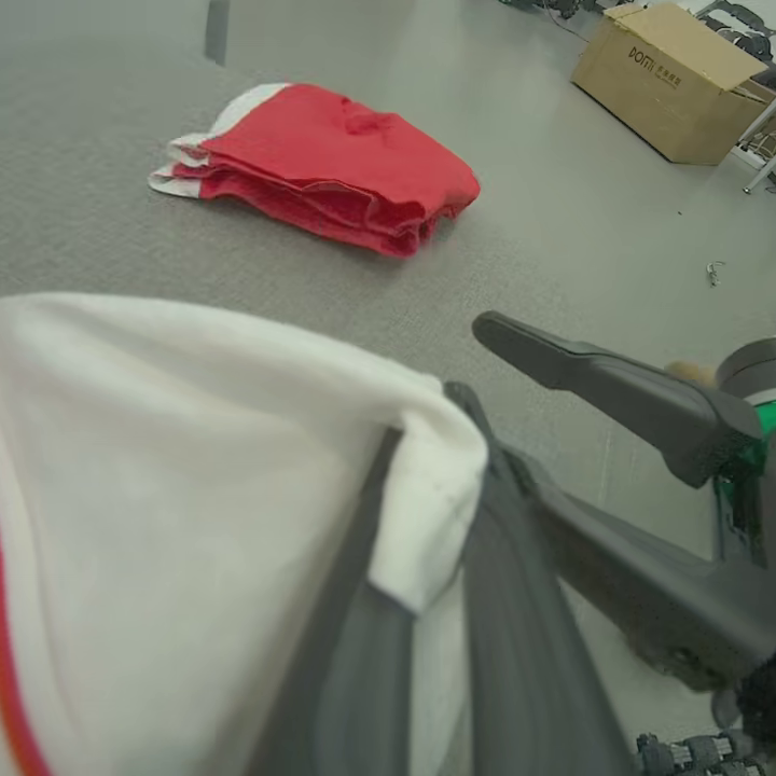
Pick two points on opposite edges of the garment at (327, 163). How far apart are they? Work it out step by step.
Actual span ≈ 16.2 cm
Edge pixels: (211, 131), (470, 203)
Span in the image = √((470 − 211)² + (203 − 131)²) = 269 px
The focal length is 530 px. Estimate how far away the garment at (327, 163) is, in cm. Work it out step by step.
Distance from the camera = focal length × actual span / span in the image = 530 × 16.2 / 269 = 31.9 cm
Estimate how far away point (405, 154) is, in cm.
35.8
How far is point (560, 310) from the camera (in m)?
0.39
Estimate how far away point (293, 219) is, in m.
0.30
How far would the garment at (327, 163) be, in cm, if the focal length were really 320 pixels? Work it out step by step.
Distance from the camera = focal length × actual span / span in the image = 320 × 16.2 / 269 = 19.3 cm
